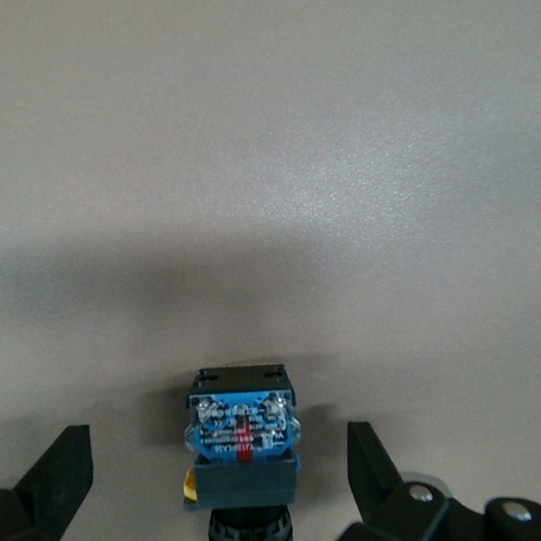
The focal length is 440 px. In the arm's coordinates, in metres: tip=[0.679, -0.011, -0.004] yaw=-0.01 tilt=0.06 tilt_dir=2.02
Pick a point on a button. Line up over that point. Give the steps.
Button: pixel (240, 434)
Going straight down, the gripper lands at: (219, 431)
Error right in the picture ~ 0.009 m
Error up in the picture ~ 0.010 m
Picture right, in the arm's axes = (cos(yaw), sin(yaw)) = (cos(-0.01), sin(-0.01)) = (1.000, -0.010)
Picture up, in the arm's axes = (-sin(yaw), cos(yaw)) = (0.010, 1.000)
Move = error right * picture right + error up * picture up = 0.009 * (1.000, -0.010) + 0.010 * (0.010, 1.000) = (0.009, 0.010) m
Target = tip + move = (0.679, -0.011) + (0.009, 0.010) = (0.688, -0.001) m
Length of the move = sqrt(0.009**2 + 0.010**2) = 0.013 m
Lined up to begin with (within 0.02 m)? 0.013 < 0.02, so yes
